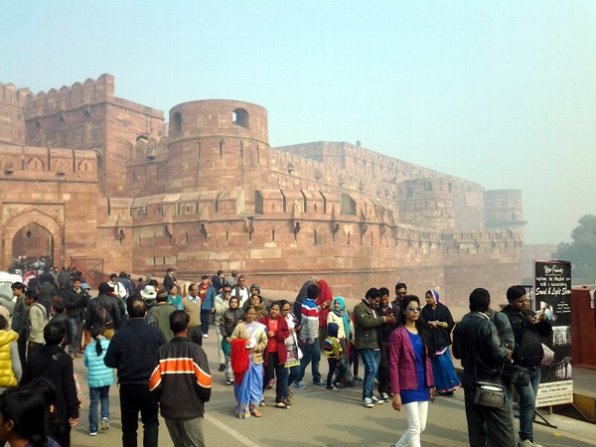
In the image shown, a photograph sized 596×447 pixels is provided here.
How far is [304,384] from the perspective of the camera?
5.84 meters

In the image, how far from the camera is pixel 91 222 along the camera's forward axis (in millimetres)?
18125

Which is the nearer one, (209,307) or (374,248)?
(209,307)

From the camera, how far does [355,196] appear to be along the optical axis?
68.1ft

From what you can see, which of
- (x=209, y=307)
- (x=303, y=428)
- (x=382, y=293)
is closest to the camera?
(x=303, y=428)

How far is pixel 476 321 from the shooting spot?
10.8 ft

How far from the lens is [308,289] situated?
5629 mm

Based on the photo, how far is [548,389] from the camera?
181 inches

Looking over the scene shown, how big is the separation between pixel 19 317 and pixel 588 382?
20.5 feet

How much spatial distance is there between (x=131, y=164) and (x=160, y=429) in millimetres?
21752

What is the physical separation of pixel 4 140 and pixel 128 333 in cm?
2802

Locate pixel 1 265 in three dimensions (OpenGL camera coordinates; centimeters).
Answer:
(-964, -137, -1675)

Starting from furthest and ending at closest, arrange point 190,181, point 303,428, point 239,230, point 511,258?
point 511,258, point 190,181, point 239,230, point 303,428

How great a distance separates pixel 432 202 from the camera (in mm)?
41469

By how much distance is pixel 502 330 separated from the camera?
11.6ft

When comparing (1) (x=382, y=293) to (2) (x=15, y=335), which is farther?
(1) (x=382, y=293)

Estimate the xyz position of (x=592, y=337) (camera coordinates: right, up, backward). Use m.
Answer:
(3.55, -1.37, -6.21)

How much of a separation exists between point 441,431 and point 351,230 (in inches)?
608

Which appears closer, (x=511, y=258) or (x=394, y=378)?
(x=394, y=378)

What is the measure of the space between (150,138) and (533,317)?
23.6 metres

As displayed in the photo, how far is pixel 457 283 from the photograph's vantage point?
36844mm

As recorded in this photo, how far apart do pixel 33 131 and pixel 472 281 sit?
97.4 feet

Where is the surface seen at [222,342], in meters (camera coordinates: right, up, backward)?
(-0.91, -1.43, -6.19)
